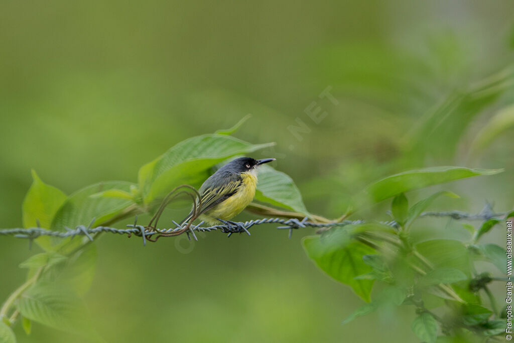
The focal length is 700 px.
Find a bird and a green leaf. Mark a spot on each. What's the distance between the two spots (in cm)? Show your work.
Bird: pixel (228, 191), depth: about 56.9 cm
Green leaf: pixel (417, 181), depth: about 52.3 cm
Difference in the image plane: about 14.3 cm
Depth difference = 56.9 - 52.3 = 4.6 cm
Total distance = sqrt(difference in the image plane^2 + depth difference^2) = sqrt(14.3^2 + 4.6^2) = 15.0 cm
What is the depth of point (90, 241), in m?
0.540
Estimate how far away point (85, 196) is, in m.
0.535
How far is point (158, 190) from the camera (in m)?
0.529
